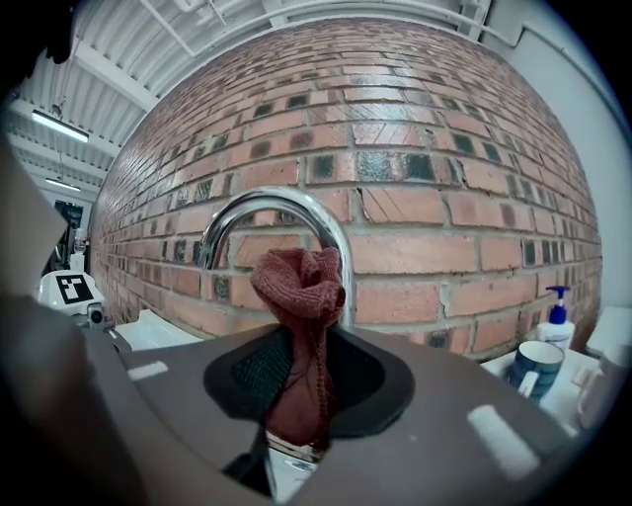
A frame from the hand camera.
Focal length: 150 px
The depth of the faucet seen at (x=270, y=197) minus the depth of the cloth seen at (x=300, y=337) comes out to 2.7 cm.
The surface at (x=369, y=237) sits 18.2 cm from the camera.
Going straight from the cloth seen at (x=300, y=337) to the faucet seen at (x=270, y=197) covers 10.8 cm.
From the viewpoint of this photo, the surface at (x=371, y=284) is 17.6 cm away.
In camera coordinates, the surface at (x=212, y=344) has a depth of 5.7 cm.
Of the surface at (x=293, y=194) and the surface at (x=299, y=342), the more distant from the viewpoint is the surface at (x=293, y=194).
